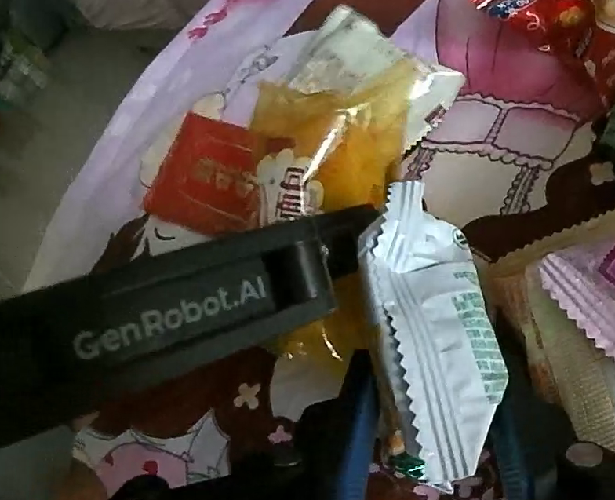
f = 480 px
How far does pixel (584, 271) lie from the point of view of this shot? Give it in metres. 0.087 metres
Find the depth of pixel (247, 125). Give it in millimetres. 241 millimetres
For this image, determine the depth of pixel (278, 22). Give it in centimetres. 28.3 centimetres
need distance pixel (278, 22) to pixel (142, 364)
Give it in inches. 10.5 inches
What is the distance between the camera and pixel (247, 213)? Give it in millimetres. 216 millimetres
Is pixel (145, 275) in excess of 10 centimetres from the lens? no
